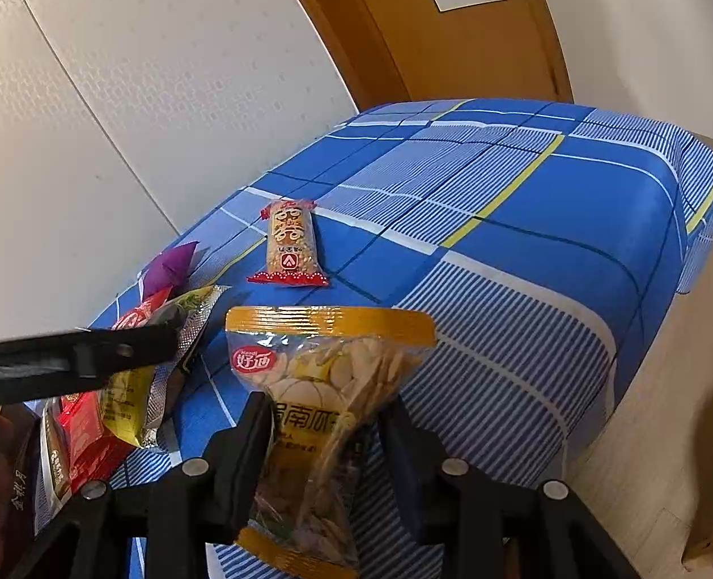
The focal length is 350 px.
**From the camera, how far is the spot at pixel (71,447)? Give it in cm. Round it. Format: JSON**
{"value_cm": 16}

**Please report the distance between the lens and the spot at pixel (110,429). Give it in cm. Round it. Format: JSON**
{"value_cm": 14}

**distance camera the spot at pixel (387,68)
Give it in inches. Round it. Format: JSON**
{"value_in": 22}

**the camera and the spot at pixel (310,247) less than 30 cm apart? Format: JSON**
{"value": true}

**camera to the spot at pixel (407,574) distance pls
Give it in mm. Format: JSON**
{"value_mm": 79}

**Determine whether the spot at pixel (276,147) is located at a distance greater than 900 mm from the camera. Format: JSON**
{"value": false}

